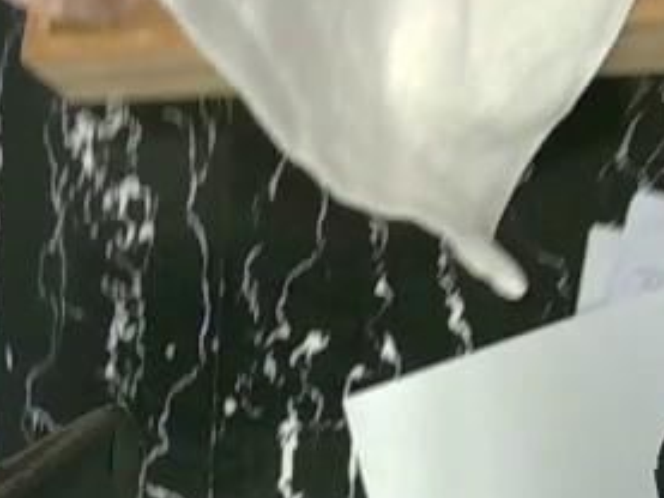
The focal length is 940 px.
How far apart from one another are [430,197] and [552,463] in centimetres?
14.0

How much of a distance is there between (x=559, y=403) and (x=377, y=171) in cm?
14.7

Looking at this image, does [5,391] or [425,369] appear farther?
[5,391]

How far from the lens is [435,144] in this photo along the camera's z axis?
43.5 centimetres

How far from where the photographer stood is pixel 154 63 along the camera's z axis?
0.536 metres

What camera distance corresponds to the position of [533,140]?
468mm

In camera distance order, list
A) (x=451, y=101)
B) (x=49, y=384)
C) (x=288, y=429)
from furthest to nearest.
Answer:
(x=49, y=384) → (x=288, y=429) → (x=451, y=101)

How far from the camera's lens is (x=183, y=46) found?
51.8 centimetres

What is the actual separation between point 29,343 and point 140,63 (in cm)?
17.1

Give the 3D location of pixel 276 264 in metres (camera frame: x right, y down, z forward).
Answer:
(-0.029, 0.009, 0.517)

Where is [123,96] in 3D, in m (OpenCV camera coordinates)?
(-0.123, -0.090, 0.579)

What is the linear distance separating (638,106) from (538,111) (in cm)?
6.6

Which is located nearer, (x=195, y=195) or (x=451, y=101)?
(x=451, y=101)

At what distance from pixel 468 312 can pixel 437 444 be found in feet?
0.226

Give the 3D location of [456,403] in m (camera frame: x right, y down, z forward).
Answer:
(0.063, 0.077, 0.462)

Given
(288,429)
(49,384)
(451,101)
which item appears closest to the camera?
(451,101)

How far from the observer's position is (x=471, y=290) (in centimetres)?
47.9

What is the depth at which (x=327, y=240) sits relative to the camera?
0.512m

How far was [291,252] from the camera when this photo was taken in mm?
517

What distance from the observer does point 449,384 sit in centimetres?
46.6

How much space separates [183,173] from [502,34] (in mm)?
204

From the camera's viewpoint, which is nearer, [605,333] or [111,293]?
[605,333]

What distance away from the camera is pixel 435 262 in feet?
1.605
